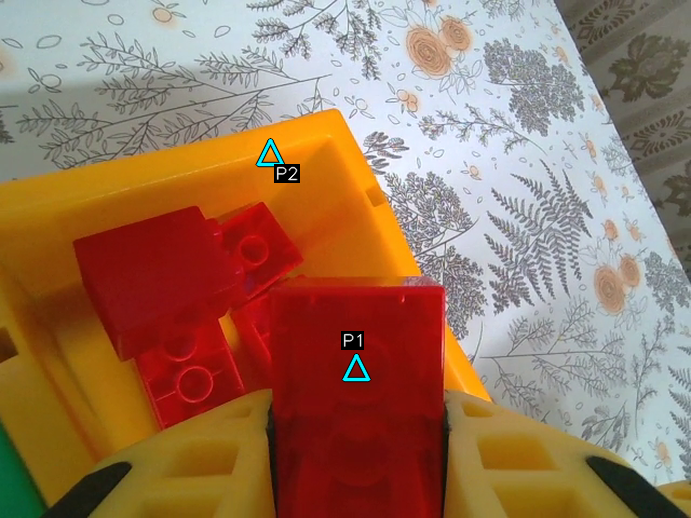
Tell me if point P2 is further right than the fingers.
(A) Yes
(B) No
B
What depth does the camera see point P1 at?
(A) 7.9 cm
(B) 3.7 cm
A
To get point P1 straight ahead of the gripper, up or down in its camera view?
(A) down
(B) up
B
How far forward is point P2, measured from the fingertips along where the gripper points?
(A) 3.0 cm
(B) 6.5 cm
B
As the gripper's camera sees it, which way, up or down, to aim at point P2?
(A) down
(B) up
B
